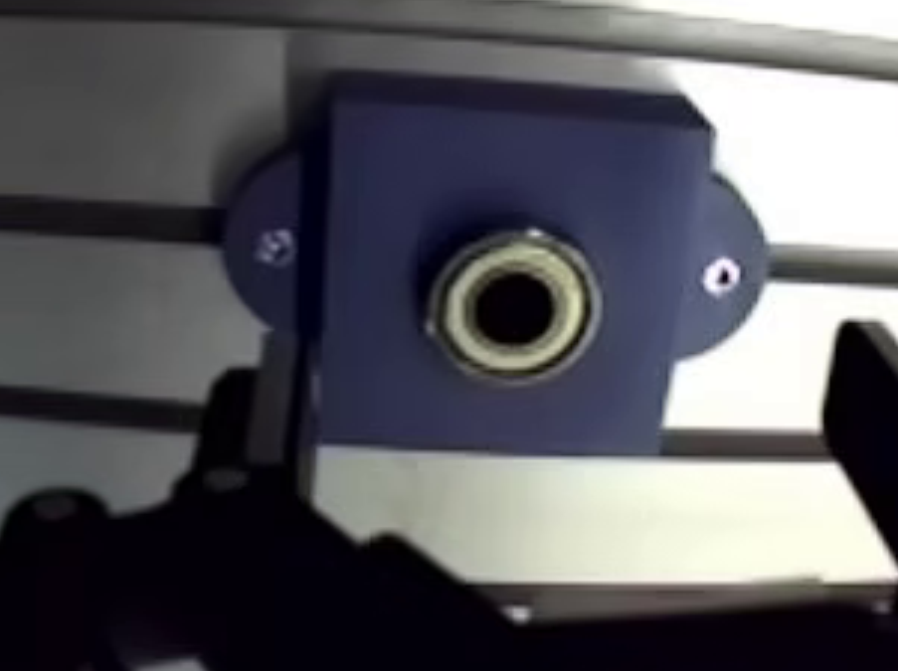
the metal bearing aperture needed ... 1.3 inches.
